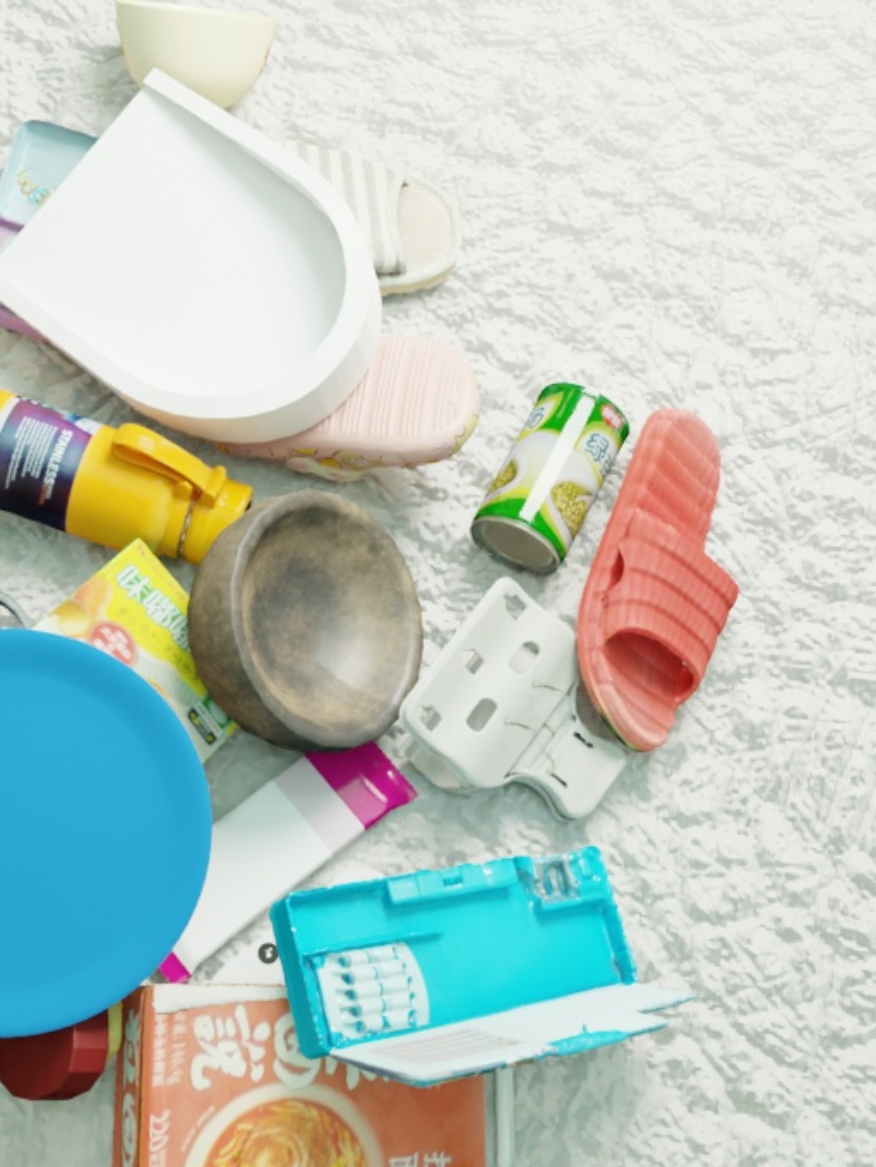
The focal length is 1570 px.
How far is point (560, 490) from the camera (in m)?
1.026
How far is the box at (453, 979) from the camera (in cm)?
90.2
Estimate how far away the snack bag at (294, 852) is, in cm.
98.7
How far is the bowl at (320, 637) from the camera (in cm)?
98.0
